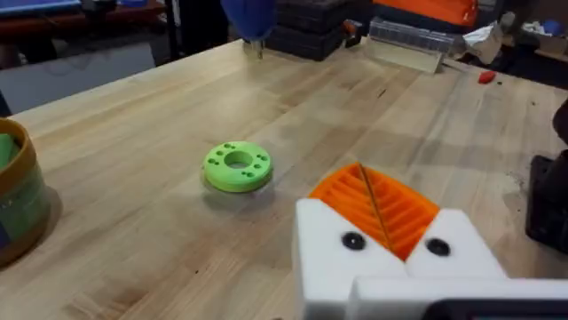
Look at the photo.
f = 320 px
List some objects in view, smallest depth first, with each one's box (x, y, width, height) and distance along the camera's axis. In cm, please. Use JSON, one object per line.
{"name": "orange jar", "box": [0, 119, 50, 147], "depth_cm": 29.4}
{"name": "black case", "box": [525, 100, 43, 153], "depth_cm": 39.6}
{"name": "green plastic ring", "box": [203, 141, 69, 51], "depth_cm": 44.2}
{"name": "small red object", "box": [478, 71, 18, 13], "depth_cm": 76.1}
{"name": "clear plastic box", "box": [369, 17, 85, 37], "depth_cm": 76.1}
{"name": "black case", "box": [265, 26, 78, 35], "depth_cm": 77.6}

